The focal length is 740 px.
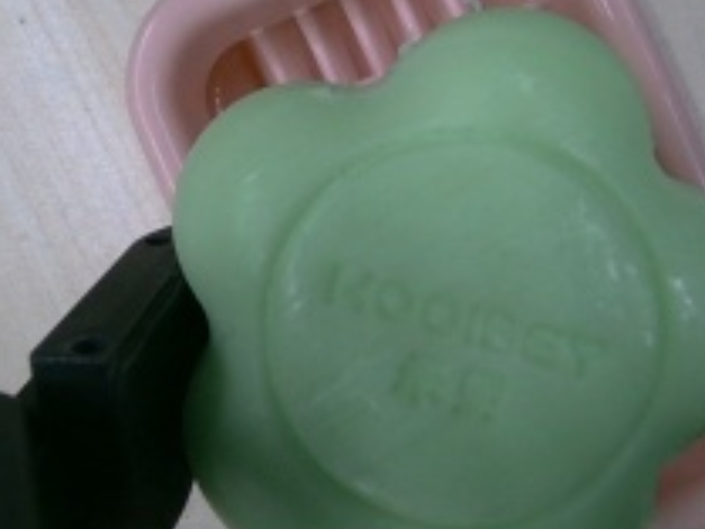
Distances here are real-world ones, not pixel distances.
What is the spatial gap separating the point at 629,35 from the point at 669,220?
0.197ft

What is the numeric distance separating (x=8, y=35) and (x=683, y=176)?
5.48 inches

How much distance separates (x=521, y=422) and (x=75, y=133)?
4.90 inches

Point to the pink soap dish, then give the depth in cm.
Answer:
[177,62], 12.3 cm

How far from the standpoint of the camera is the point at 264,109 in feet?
0.24

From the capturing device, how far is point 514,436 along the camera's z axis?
2.74 inches

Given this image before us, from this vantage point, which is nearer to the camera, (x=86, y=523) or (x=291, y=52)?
(x=86, y=523)

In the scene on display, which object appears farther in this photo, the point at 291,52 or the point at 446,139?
the point at 291,52

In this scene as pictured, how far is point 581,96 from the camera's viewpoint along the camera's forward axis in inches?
2.64

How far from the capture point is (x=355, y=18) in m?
0.13

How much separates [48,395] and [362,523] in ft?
0.10

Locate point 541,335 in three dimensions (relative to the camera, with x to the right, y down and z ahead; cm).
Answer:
(1.8, 0.6, 6.8)

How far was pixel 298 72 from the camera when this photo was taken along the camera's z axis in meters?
0.14

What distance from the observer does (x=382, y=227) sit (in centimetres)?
6.9

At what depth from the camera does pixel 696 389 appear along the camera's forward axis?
0.07 meters

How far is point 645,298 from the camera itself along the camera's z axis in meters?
0.07

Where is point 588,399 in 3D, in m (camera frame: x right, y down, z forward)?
(0.022, 0.012, 0.068)
